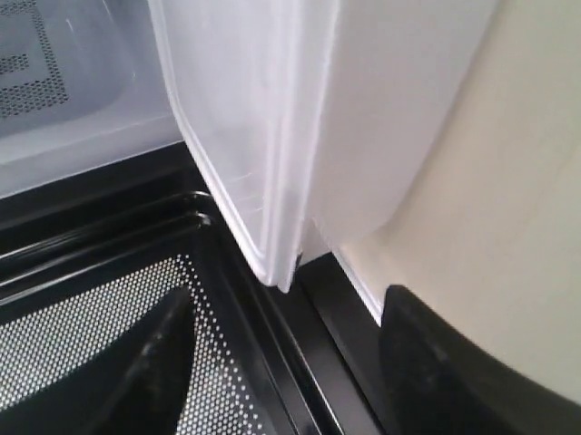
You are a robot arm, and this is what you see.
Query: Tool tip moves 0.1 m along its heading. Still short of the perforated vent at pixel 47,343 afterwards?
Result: no
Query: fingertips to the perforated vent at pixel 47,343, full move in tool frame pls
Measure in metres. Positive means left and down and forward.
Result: 0.111, 0.065, 0.074
